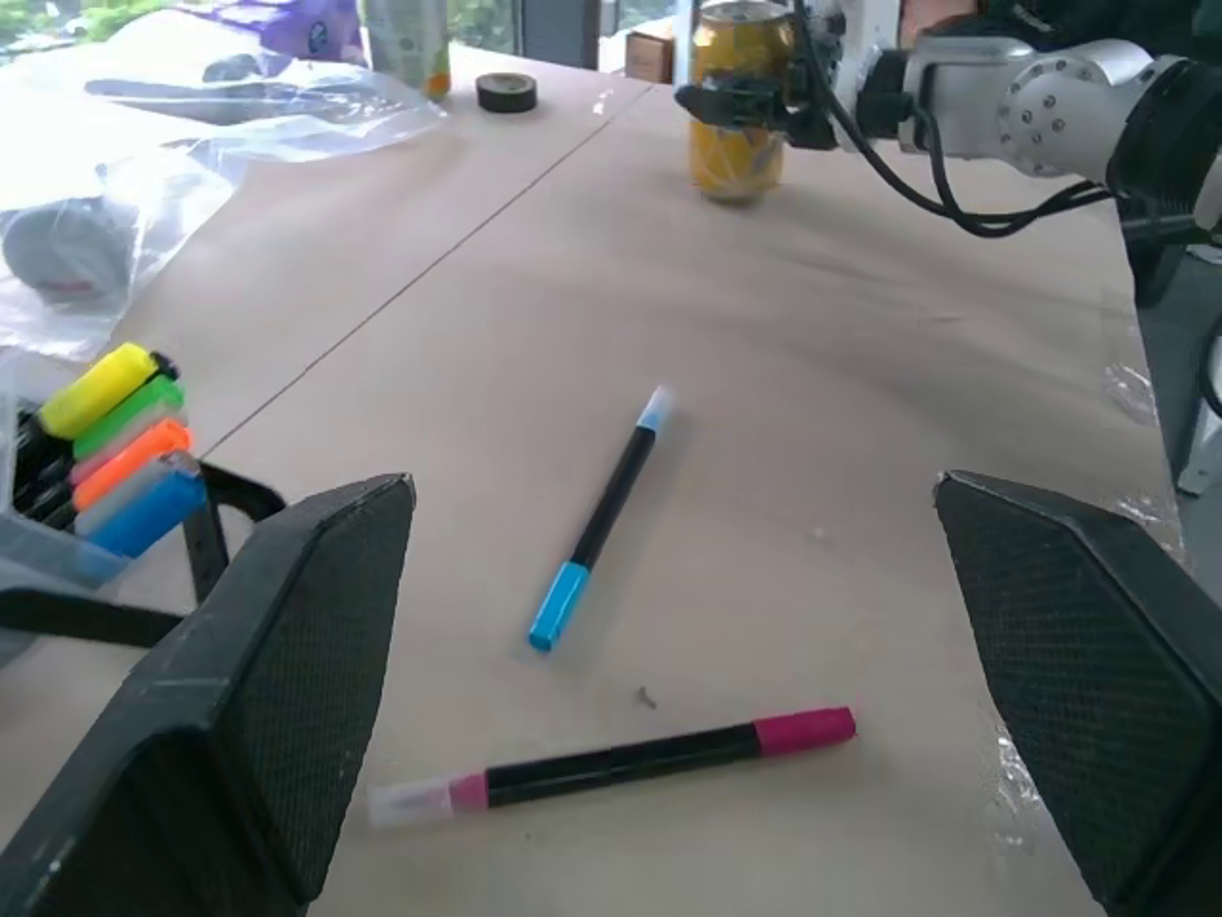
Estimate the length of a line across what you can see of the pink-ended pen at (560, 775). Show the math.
Real size ≈ 13.8 cm
Edge pixels: (368, 811), (853, 723)
Size in the image = √((853 − 368)² + (811 − 723)²) = 493 px
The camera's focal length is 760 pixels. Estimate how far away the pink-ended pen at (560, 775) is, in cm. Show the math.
Distance = focal length × real size ÷ size in the image = 760 × 13.8 ÷ 493 = 21.3 cm
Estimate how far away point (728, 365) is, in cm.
36.3
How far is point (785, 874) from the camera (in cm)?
19.6
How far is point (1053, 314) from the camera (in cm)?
41.5
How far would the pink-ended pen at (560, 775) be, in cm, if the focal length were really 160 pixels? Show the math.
Distance = focal length × real size ÷ size in the image = 160 × 13.8 ÷ 493 = 4.5 cm
